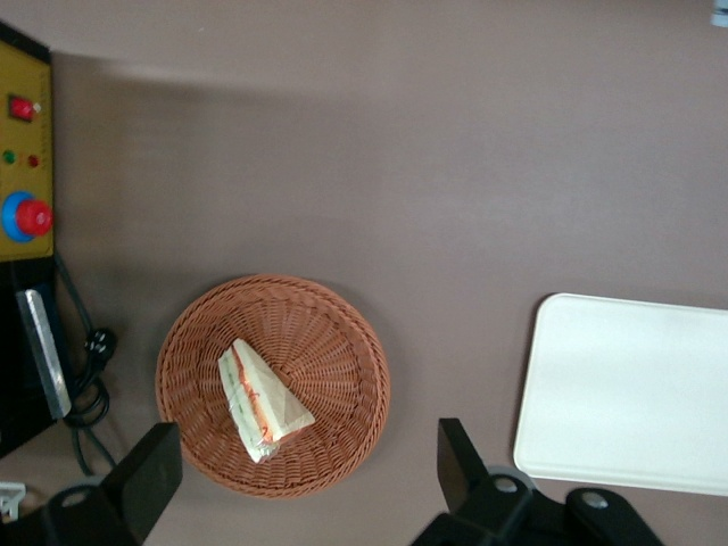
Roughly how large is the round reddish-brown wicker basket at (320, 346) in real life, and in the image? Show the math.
Actual size ≈ 29.2 cm
Opposite edges: (156, 386), (389, 386)
Size in pixels = 389 − 156 = 233 px
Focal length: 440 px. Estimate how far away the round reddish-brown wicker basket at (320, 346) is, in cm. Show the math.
Distance = focal length × actual size / size in pixels = 440 × 29.2 / 233 = 55.1 cm
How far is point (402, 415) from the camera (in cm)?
61.4
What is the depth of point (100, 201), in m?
0.572
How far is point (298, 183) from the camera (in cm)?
57.1
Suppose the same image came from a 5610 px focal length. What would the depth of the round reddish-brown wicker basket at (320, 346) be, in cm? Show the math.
Distance = focal length × actual size / size in pixels = 5610 × 29.2 / 233 = 703.1 cm
